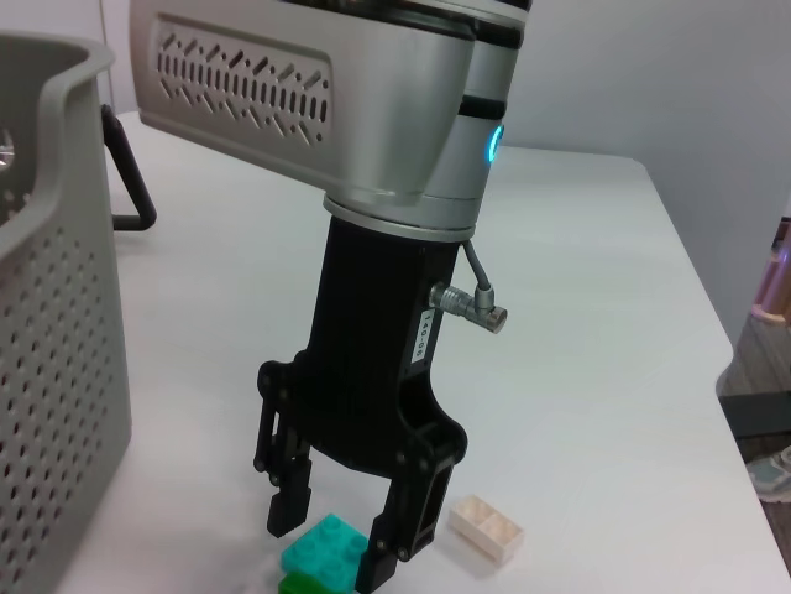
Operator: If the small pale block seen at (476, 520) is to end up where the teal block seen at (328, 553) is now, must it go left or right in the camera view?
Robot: left
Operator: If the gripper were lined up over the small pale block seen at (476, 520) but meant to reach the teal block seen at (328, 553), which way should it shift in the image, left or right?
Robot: left
